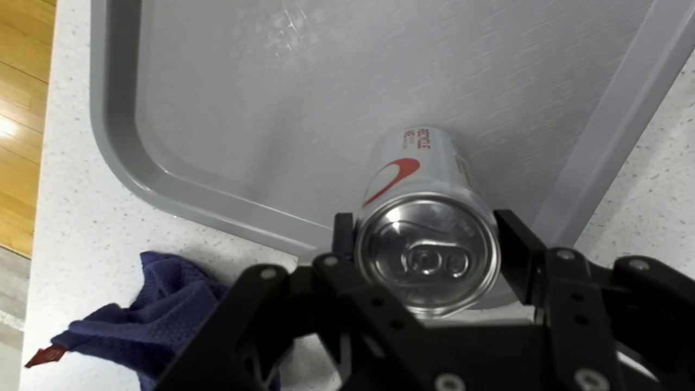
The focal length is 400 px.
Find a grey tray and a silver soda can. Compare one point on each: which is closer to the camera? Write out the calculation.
Grey tray: at (252, 90), depth: about 24.3 cm
Silver soda can: at (428, 243), depth: about 15.0 cm
Comparison: 15.0 < 24.3
Closer: silver soda can
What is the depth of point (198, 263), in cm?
30.2
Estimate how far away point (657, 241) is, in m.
0.243
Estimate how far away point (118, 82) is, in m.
0.245
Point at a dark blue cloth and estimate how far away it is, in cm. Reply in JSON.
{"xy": [133, 335], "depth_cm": 21.5}
